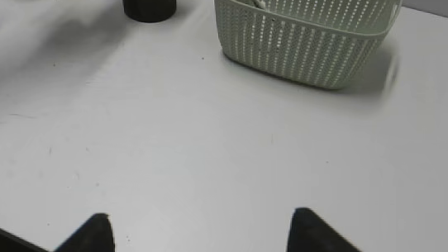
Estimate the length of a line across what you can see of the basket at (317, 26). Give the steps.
Physical size ≈ 18.9 cm
Edge pixels: (218, 32), (388, 32)
Size in the image = 388 − 218 = 170 px
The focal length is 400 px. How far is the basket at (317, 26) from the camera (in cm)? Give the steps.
Depth = focal length × physical size / size in the image = 400 × 18.9 / 170 = 44.5 cm
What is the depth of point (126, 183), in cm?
40.3
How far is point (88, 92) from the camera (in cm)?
48.3
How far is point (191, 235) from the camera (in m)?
0.369
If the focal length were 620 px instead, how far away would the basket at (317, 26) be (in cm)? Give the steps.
Depth = focal length × physical size / size in the image = 620 × 18.9 / 170 = 68.9 cm
